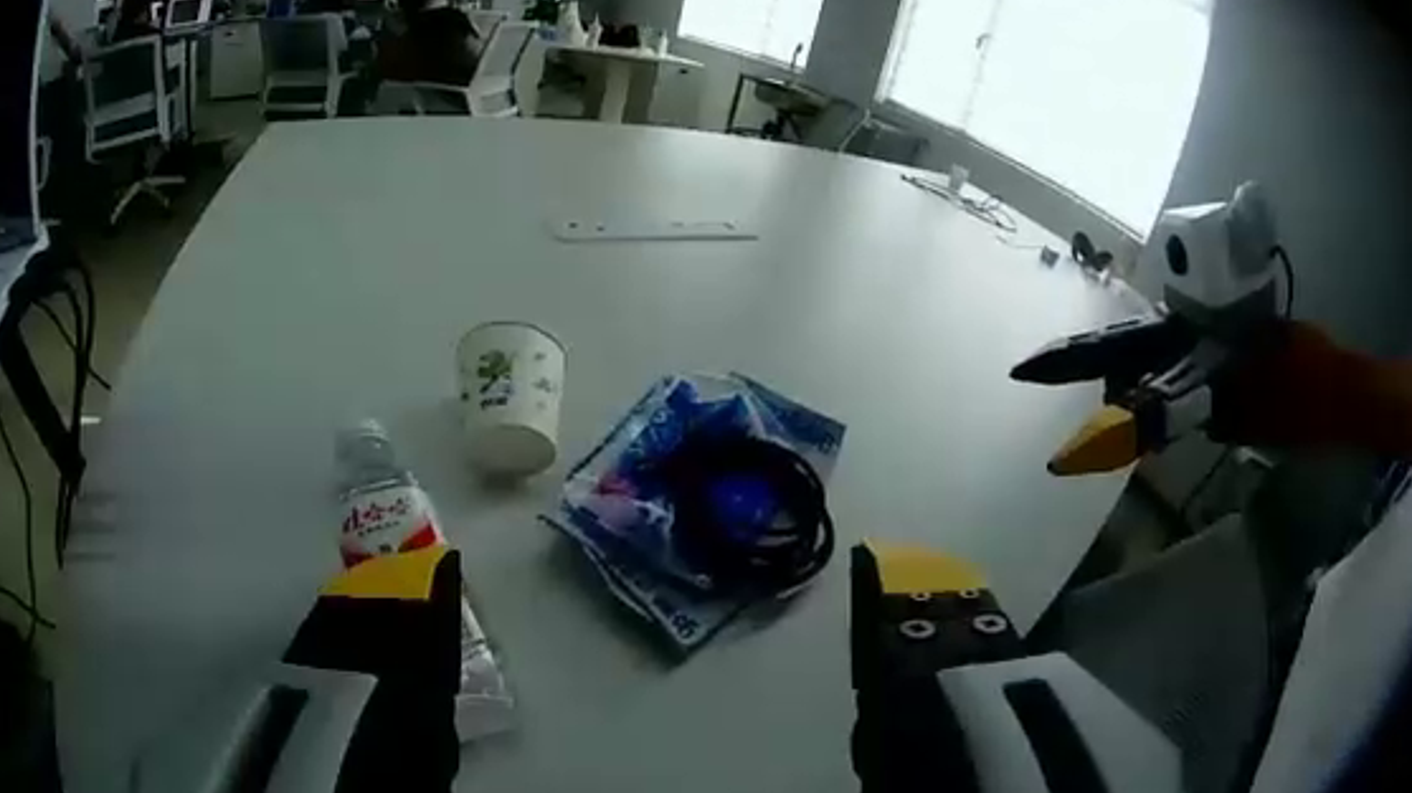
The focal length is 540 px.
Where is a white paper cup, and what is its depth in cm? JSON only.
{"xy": [508, 361], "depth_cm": 30.2}
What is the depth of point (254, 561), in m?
0.201
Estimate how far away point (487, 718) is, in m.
0.177
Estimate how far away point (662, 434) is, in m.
0.321
